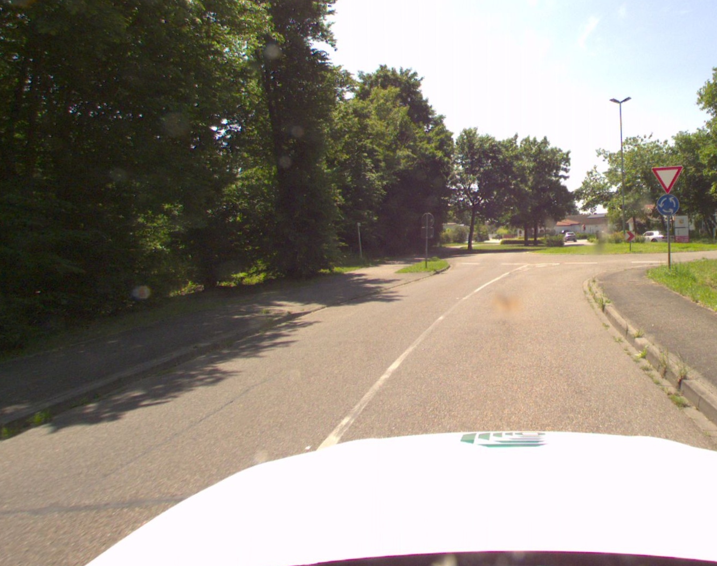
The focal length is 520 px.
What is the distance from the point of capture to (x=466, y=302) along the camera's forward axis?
458 inches

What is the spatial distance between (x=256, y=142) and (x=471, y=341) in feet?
47.9

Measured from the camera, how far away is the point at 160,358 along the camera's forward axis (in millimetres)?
7967

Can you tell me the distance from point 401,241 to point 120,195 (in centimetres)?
2452

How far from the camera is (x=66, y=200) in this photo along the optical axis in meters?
13.2

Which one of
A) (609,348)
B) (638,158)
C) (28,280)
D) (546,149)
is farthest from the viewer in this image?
(546,149)

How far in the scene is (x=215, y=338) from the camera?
9.20 meters

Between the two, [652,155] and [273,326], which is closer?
[273,326]

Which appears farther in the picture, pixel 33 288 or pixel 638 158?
pixel 638 158

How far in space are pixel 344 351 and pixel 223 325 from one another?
3604 millimetres

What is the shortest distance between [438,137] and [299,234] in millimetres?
27161

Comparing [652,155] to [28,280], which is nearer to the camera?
[28,280]

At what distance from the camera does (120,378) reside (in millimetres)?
7037

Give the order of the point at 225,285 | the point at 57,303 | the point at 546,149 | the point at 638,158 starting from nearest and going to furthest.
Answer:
the point at 57,303 < the point at 225,285 < the point at 638,158 < the point at 546,149

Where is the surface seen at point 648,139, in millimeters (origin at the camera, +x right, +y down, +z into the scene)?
(28756, -13990, 45843)

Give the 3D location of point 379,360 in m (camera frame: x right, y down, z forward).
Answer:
(0.34, 0.94, 6.74)

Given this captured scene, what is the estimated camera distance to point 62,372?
762cm

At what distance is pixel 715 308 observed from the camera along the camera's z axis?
7902mm

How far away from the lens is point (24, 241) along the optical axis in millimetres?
10669

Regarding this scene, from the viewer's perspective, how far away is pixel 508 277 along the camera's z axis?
17.2 metres

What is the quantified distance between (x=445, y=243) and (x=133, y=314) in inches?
2280

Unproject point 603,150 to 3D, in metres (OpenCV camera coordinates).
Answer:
(27.49, -14.63, 53.29)

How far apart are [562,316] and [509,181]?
32944 millimetres
